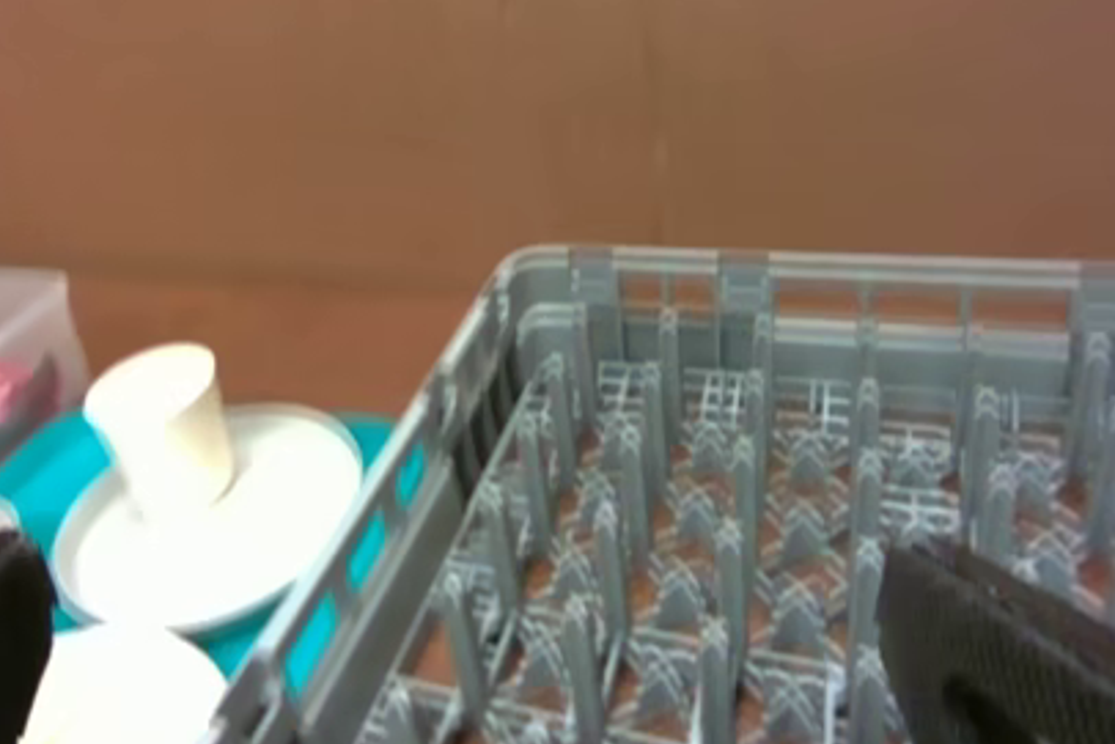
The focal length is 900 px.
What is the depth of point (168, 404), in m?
0.520
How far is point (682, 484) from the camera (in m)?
0.502
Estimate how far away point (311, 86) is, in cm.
73.5
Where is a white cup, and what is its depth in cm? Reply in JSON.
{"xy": [152, 407], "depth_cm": 52.1}
